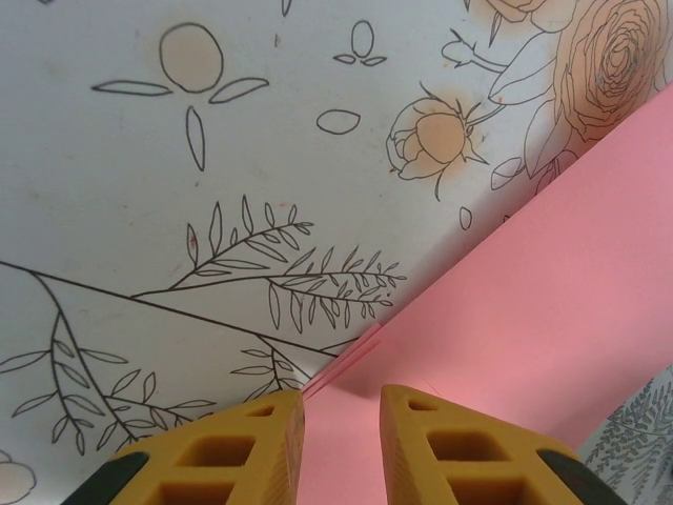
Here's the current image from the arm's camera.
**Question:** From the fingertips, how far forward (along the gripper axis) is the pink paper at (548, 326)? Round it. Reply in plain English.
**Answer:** Roughly 3cm.

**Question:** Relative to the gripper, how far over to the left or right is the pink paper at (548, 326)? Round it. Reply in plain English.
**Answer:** My estimate is 6cm right.

